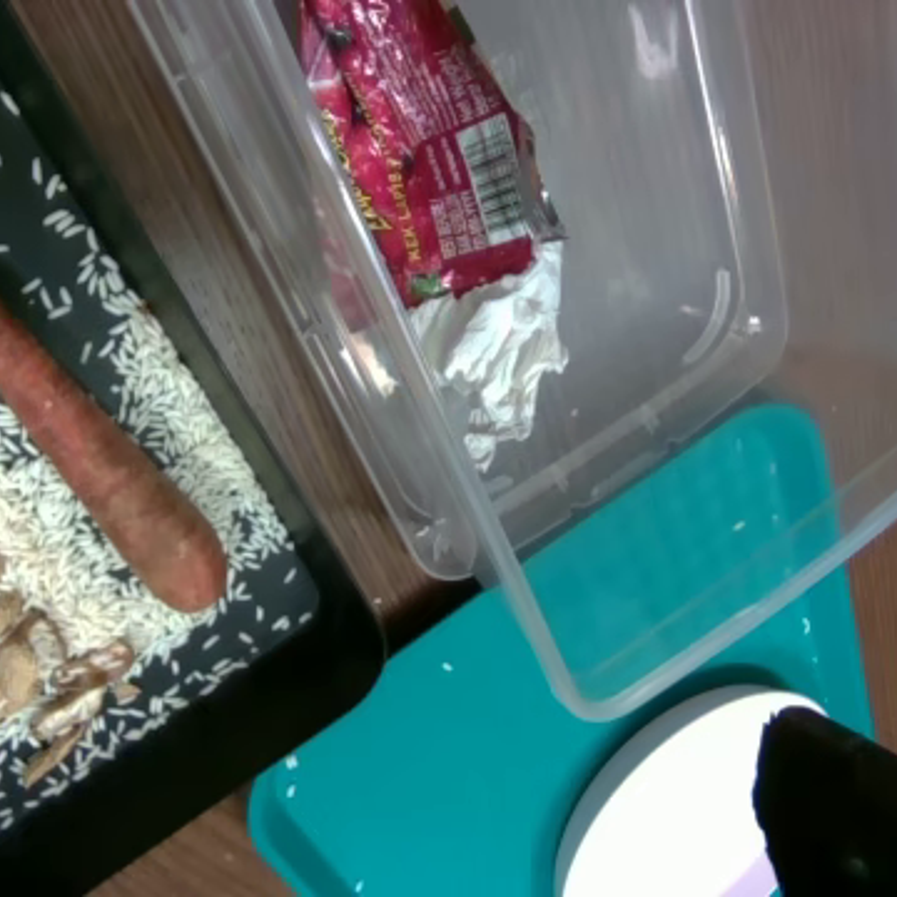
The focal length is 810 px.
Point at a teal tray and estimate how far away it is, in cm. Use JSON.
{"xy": [447, 728], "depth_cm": 35.7}
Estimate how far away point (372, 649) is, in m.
0.30
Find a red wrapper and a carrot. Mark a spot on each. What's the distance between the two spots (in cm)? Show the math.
Red wrapper: at (422, 125), depth ≈ 22.0 cm
Carrot: at (85, 437), depth ≈ 23.7 cm
Gap across the image ≈ 12.9 cm
Depth gap = 23.7 - 22.0 = 1.7 cm
Distance = sqrt(gap across the image^2 + depth gap^2) = sqrt(12.9^2 + 1.7^2) = 13.0 cm
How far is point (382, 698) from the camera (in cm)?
33.7
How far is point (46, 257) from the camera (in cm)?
23.1
